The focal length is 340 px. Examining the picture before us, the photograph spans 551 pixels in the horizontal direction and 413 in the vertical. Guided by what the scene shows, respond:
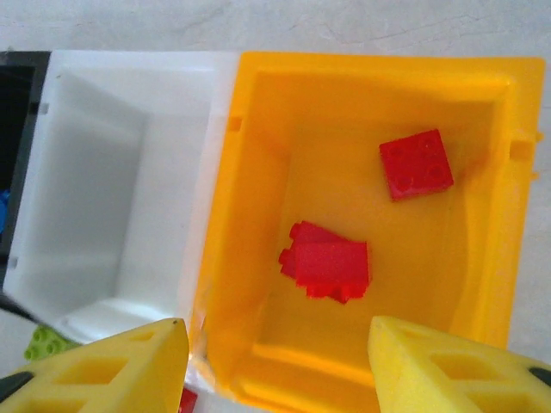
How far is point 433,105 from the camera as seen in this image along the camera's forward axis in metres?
0.152

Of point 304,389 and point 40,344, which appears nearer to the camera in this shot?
point 304,389

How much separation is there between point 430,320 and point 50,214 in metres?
0.224

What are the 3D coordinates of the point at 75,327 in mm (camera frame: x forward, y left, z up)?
(212, 124, -76)

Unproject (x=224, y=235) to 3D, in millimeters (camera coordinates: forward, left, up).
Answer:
(150, 21, -12)

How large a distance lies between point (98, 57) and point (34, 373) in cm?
17.2

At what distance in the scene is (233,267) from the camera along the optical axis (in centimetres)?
16.4

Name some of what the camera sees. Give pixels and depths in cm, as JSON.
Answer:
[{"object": "white bin", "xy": [86, 172], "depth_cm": 21.1}, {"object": "orange bin", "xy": [250, 172], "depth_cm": 16.3}]

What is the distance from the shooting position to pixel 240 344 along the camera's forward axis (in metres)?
0.191

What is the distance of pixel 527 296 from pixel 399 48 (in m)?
0.160

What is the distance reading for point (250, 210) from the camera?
171 millimetres

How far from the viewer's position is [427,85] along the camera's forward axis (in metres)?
0.137

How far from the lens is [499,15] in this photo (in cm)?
19.3

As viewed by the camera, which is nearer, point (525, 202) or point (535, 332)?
point (525, 202)

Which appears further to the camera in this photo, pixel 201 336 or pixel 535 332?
pixel 535 332

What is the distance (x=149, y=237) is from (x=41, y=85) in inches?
4.61

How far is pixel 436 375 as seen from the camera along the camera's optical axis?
0.061 meters

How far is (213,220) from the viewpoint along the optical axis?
152 millimetres
